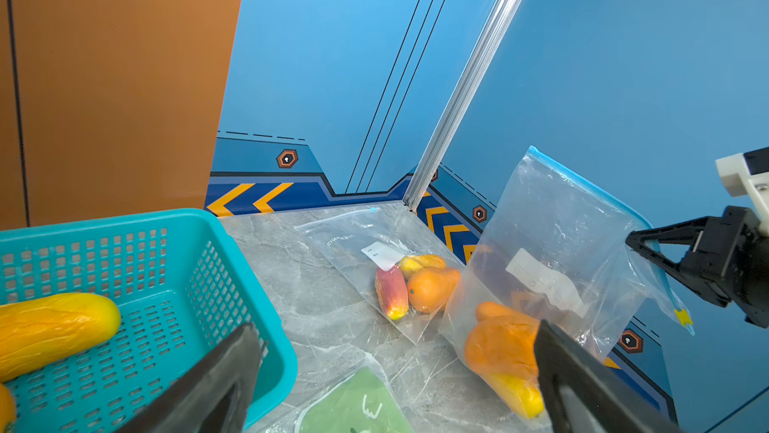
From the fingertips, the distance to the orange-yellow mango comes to 37 centimeters.
